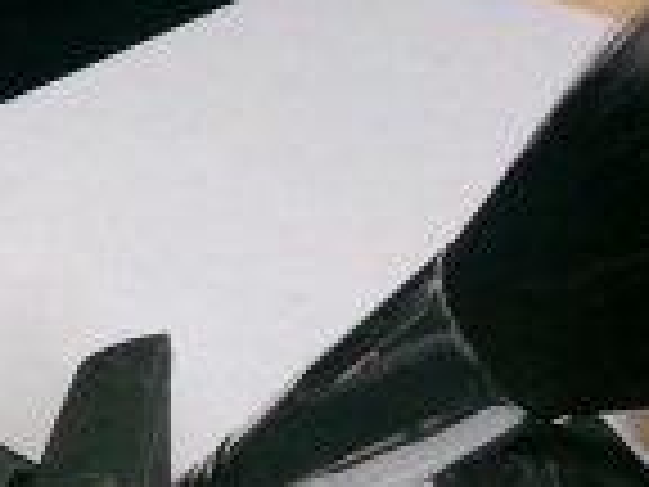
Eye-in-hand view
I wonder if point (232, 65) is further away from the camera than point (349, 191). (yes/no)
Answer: Yes
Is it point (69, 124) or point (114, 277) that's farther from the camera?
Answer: Point (69, 124)
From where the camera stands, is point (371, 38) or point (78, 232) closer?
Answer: Point (78, 232)
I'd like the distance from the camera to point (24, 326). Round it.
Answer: 36cm
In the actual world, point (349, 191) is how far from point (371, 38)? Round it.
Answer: 14cm
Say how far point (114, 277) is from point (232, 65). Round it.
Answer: 18cm
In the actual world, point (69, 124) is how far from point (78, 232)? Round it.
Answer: 10cm
